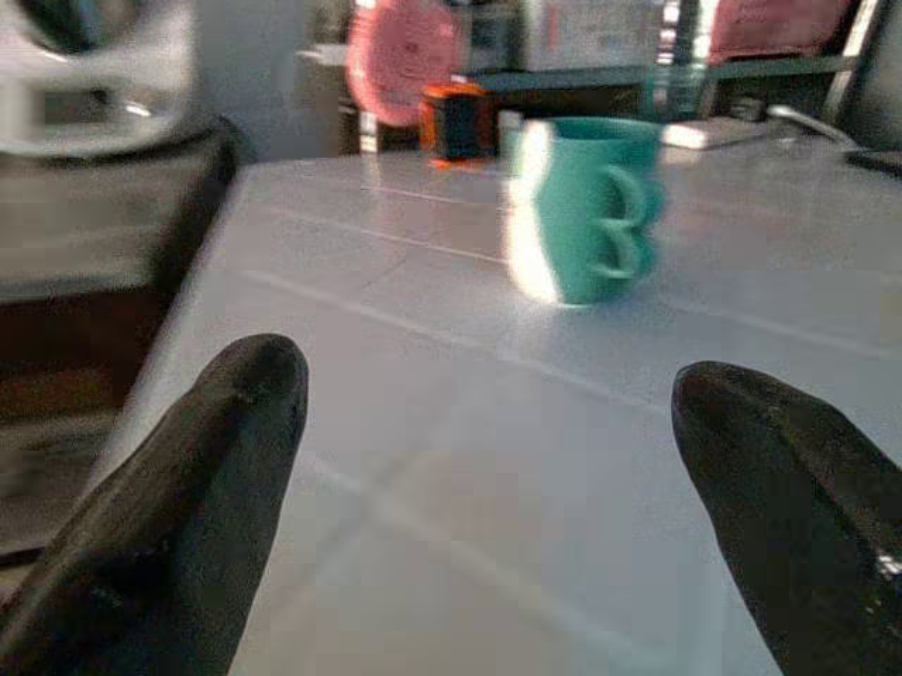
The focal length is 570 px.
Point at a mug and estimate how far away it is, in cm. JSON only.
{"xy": [584, 189], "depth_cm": 27.0}
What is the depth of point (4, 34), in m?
0.71
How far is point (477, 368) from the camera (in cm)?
26.9
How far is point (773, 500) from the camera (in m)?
0.07
